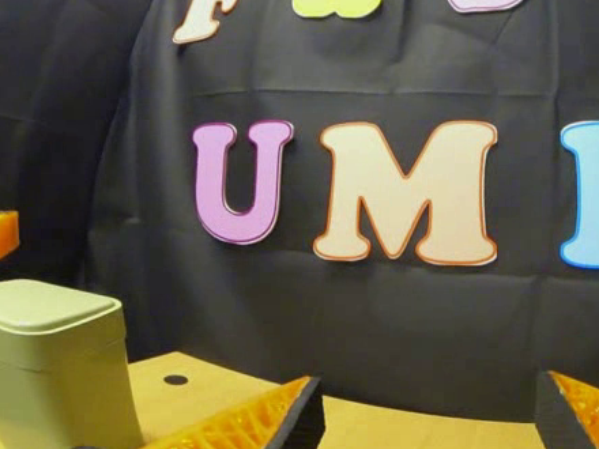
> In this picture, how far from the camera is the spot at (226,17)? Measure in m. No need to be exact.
1.18
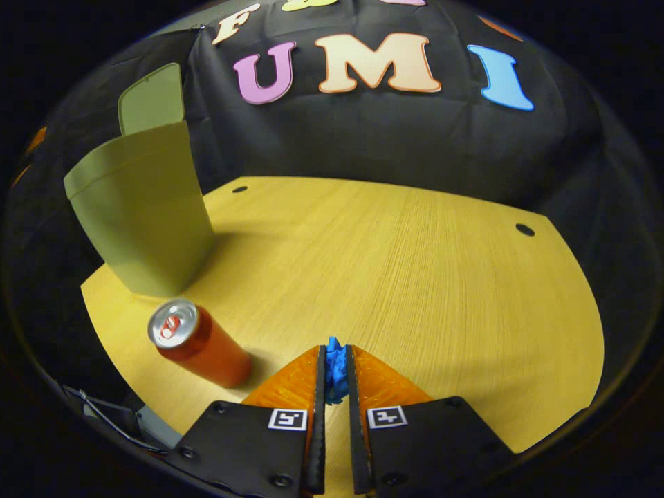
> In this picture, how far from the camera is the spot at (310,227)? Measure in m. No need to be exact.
0.43
